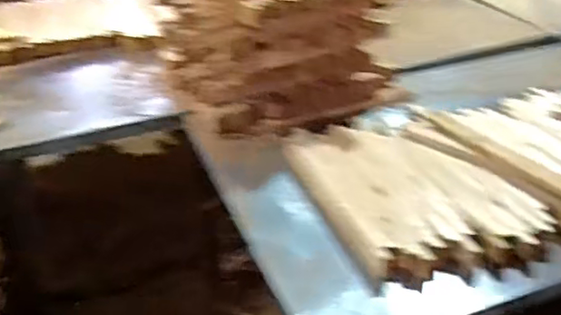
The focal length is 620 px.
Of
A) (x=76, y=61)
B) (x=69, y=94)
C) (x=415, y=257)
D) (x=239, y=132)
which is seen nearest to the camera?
(x=415, y=257)

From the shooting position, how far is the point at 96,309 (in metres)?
1.972

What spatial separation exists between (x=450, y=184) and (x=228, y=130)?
1.944 ft

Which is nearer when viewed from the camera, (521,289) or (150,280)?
(521,289)

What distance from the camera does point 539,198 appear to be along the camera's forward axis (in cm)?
135.9

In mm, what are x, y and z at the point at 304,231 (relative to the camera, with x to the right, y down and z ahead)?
(50, 154, 1295)

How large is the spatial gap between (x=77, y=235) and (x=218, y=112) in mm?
694

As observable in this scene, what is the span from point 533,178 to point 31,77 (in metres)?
1.522

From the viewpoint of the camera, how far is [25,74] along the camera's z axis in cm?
202.1

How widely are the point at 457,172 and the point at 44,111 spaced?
1.118m

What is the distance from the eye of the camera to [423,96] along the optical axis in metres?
1.814

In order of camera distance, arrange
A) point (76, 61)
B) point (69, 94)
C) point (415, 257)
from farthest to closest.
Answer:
point (76, 61) > point (69, 94) > point (415, 257)

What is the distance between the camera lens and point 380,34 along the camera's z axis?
175.8 cm

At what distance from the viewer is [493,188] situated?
136.4 cm

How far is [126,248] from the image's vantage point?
1992 mm

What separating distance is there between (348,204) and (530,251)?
1.201 feet

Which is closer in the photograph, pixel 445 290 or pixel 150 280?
pixel 445 290

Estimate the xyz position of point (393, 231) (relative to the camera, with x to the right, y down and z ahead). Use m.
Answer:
(0.223, 0.147, 1.234)

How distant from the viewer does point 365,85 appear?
174.6 centimetres

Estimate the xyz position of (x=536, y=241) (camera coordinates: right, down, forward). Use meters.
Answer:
(0.494, 0.163, 1.212)

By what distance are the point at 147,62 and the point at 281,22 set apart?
0.728m

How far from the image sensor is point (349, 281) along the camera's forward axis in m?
1.166

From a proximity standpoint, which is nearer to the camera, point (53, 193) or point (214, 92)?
point (214, 92)
